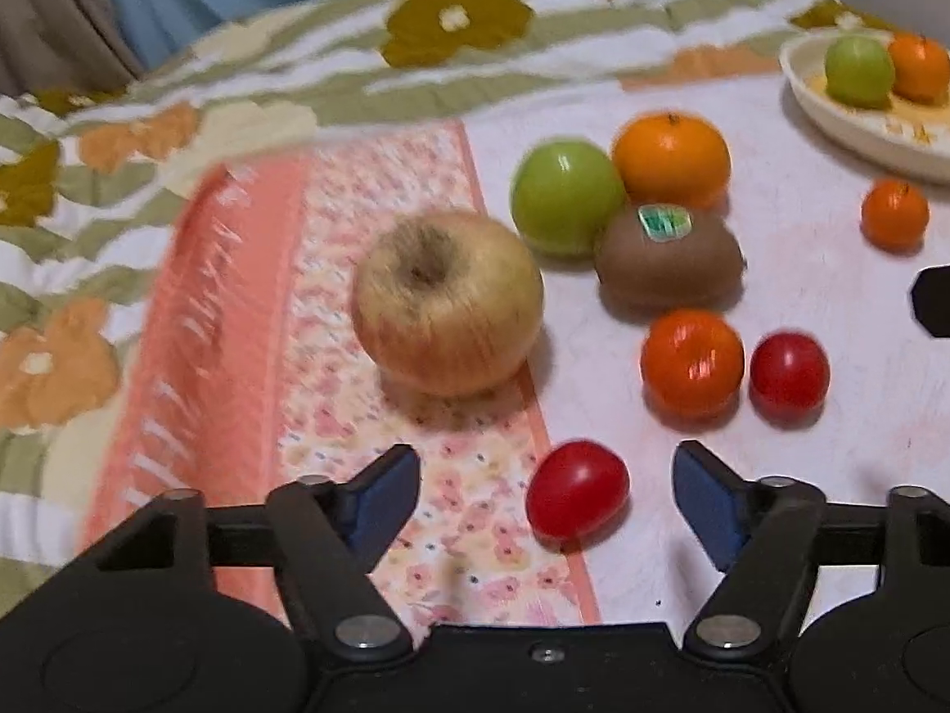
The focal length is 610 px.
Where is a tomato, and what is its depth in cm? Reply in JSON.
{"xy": [578, 489], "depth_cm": 18.5}
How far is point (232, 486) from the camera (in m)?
0.211
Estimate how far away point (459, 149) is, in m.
0.374
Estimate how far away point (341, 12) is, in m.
0.998
